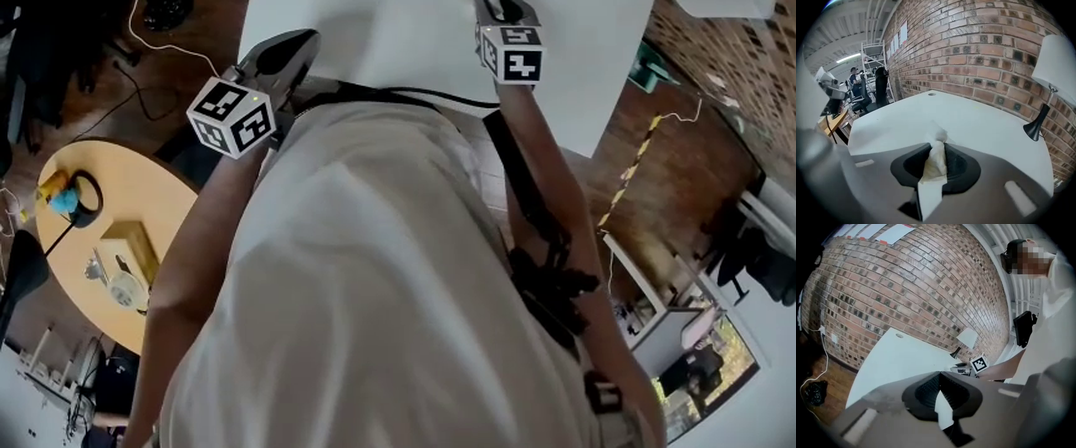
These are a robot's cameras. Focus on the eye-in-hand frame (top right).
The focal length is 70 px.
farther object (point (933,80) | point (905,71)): point (905,71)
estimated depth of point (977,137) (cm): 16.1
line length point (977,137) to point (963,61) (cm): 39.2
